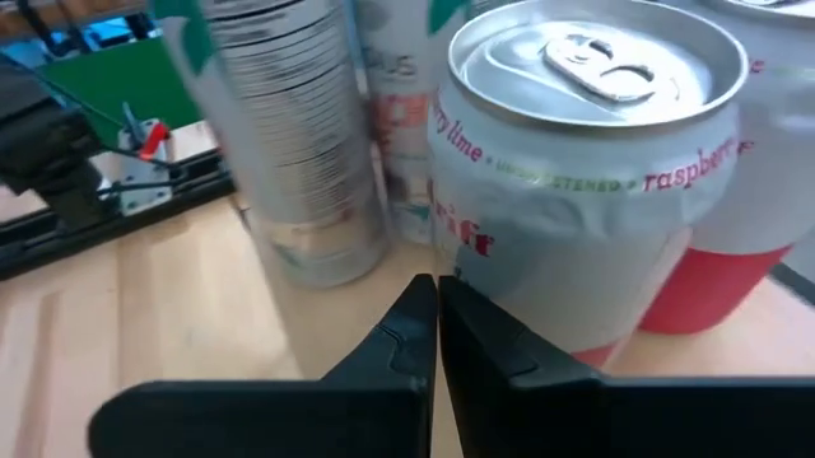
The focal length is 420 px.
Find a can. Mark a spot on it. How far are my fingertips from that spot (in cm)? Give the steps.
Where the fingertips would meet: pixel (445, 298), depth ≈ 10.9 cm
Can: pixel (583, 110), depth ≈ 7.7 cm
Ahead = object depth - fingertip depth = 7.7 - 10.9 = -3.2 cm
Right of the fingertips ≈ 2.3 cm
Down from the fingertips ≈ -4.0 cm
Distance = sqrt(ahead^2 + right^2 + down^2) = sqrt((-3.2)^2 + 2.3^2 + (-4.0)^2) = 5.6 cm
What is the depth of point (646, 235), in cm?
7.9
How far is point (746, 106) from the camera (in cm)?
9.0
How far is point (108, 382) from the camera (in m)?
0.336
